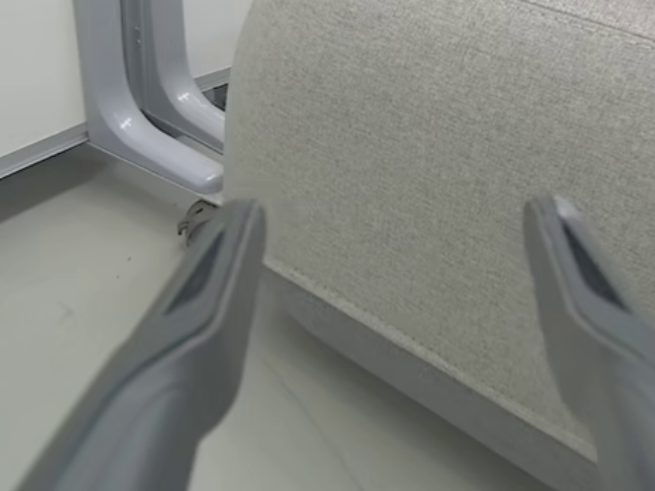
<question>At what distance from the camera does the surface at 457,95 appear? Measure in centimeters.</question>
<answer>It's 33.0 cm away.</answer>
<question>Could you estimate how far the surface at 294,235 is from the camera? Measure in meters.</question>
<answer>The depth is 0.453 m.</answer>
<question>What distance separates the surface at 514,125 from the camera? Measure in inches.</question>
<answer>Maybe 12.5 in.</answer>
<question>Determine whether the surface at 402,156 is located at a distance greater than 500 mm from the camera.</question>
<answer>No.</answer>
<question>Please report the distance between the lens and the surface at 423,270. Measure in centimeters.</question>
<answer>Depth: 39.2 cm.</answer>
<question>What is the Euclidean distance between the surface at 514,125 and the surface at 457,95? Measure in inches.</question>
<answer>I get 1.3 in.</answer>
